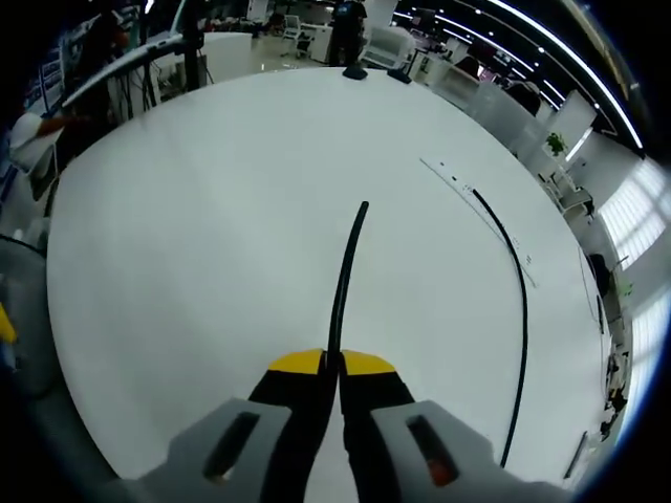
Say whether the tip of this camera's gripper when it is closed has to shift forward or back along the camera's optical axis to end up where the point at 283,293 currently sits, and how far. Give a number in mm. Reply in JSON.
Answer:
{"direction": "forward", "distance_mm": 40}

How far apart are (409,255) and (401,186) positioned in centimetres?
10.1

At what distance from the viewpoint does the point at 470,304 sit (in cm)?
20.0

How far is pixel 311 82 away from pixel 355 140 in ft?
0.90

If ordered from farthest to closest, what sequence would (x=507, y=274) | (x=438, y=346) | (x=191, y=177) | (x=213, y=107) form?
(x=213, y=107), (x=507, y=274), (x=191, y=177), (x=438, y=346)

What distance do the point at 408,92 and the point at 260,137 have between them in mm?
556

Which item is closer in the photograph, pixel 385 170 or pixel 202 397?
pixel 202 397

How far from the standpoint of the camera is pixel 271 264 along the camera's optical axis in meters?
0.17

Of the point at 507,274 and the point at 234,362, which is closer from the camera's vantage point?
the point at 234,362

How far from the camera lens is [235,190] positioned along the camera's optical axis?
203 millimetres

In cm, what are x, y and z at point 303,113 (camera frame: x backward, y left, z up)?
(-30.8, 5.3, 23.1)

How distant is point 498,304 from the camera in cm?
20.9

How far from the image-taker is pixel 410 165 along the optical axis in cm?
29.3

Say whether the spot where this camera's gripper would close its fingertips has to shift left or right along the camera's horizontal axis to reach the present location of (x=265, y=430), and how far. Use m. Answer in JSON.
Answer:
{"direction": "left", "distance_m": 0.023}

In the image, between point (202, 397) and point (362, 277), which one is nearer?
point (202, 397)

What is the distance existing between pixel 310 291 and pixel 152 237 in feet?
0.53

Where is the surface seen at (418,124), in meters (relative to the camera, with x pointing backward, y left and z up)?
(-0.394, -0.179, 0.281)

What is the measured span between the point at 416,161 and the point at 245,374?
1.123ft

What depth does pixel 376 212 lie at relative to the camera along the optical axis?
0.23 metres

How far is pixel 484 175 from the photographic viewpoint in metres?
0.36

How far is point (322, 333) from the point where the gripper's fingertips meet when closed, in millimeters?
35

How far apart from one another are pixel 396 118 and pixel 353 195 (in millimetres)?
276

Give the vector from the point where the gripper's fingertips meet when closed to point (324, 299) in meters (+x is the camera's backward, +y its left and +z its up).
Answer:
(-0.046, 0.013, 0.027)

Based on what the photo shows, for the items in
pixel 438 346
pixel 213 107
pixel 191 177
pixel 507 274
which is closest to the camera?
pixel 438 346

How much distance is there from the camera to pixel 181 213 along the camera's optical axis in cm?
17.7

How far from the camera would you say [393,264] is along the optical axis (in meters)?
0.20

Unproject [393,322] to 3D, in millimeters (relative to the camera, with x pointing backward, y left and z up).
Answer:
(-174, -48, -56)
